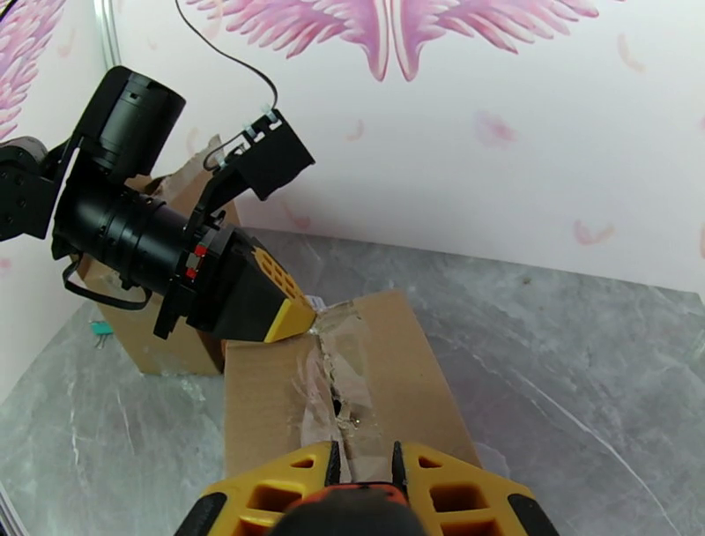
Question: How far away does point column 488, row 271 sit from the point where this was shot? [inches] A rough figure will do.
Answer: about 21 in

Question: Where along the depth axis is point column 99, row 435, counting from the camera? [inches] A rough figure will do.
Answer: about 13 in

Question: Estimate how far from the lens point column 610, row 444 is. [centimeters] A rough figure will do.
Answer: about 28 cm

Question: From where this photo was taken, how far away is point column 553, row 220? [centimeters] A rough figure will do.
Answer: about 47 cm

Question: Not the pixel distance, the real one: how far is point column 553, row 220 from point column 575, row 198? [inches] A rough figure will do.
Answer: about 2 in

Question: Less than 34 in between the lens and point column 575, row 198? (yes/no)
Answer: yes

